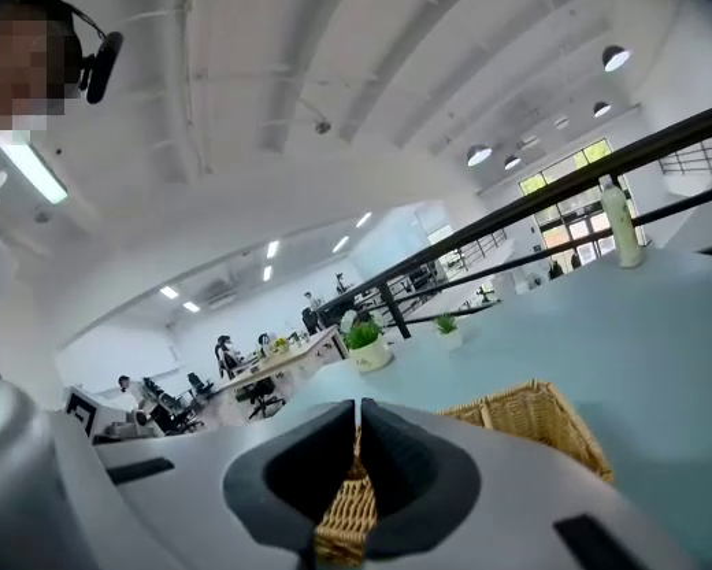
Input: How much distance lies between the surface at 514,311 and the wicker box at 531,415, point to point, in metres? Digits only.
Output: 0.403
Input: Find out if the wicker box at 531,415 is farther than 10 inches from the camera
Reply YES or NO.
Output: NO
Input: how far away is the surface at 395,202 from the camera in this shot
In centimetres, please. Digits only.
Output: 390.8
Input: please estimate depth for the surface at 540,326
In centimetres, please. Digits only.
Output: 33.4
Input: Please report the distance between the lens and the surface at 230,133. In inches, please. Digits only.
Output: 88.0
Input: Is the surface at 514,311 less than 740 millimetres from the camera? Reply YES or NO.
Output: YES
